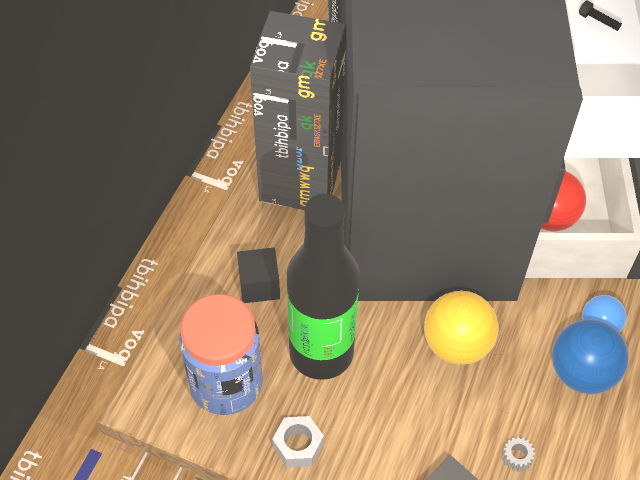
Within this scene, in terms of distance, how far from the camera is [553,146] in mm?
836

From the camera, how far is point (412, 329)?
1.02 m

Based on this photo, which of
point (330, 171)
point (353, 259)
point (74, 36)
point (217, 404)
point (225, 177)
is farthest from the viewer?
point (225, 177)

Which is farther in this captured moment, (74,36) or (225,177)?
(225,177)

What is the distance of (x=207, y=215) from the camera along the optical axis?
1943 millimetres

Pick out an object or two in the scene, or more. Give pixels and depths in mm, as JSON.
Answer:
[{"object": "bottle", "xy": [322, 293], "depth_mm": 869}, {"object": "ball", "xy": [606, 311], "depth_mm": 990}]

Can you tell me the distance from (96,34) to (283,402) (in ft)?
2.31

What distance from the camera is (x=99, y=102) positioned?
61.23 inches

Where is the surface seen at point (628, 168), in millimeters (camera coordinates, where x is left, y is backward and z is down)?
(-291, -1028, -67)

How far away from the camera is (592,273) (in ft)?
3.39

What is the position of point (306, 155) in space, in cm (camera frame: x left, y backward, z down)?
(1.3, -101.6, -7.9)

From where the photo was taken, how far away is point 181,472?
1685 mm

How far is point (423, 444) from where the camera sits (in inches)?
37.82

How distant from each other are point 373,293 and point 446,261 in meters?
0.09

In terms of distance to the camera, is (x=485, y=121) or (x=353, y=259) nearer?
(x=485, y=121)

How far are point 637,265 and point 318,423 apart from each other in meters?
0.33

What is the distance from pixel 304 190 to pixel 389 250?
0.14 metres

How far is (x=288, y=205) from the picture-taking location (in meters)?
1.09
